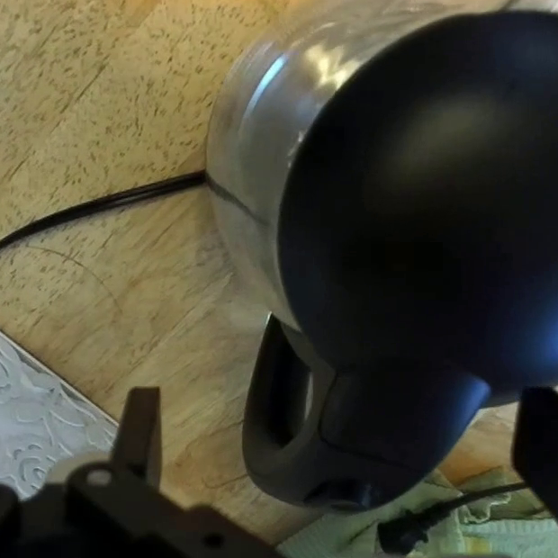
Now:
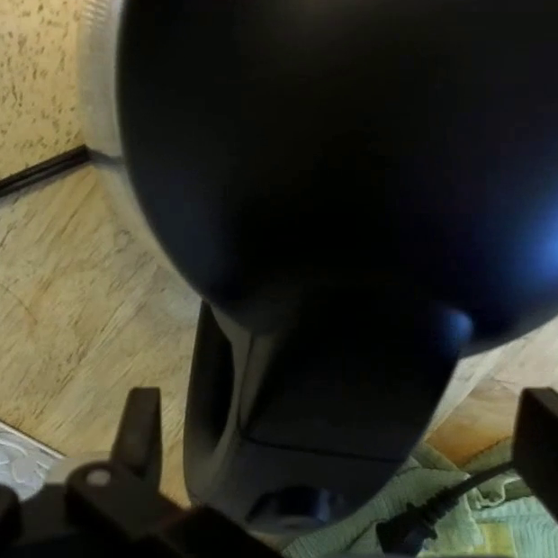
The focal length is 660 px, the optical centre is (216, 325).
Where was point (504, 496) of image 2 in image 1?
[489, 515]
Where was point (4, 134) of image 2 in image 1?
[122, 156]
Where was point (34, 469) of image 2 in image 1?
[102, 435]
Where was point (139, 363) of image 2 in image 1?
[199, 358]
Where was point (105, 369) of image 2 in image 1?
[171, 359]
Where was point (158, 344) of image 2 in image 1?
[218, 345]
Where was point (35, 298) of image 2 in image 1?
[123, 292]
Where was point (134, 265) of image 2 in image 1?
[209, 278]
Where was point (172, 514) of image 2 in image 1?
on the gripper
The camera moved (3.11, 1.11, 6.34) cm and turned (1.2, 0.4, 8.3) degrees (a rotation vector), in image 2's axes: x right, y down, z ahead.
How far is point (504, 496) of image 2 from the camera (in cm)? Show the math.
In image 1: (489, 515)
Lens distortion: small
With the camera's turn undone = (489, 515) rotated by (-1.2, -0.4, -8.3) degrees = (511, 488)
Parallax in y = 488 − 496 = -8 px, too small to triangulate
Estimated depth ≈ 37.1 cm
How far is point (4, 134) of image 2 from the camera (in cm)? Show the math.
In image 1: (122, 156)
Lens distortion: small
With the camera's turn undone = (122, 156) rotated by (-1.2, -0.4, -8.3) degrees = (95, 186)
Parallax in x = 95 − 4 = 91 px
Pixels from centre = 95 − 216 = -121 px
Depth = (focal length × move right − pixels from centre × move ahead) ÷ parallax = (660 × 3.11 − (-121) × 6.34) ÷ 91 = (2052.6 − (-767.14)) ÷ 91 = 2819.74 ÷ 91 = 31.0 cm
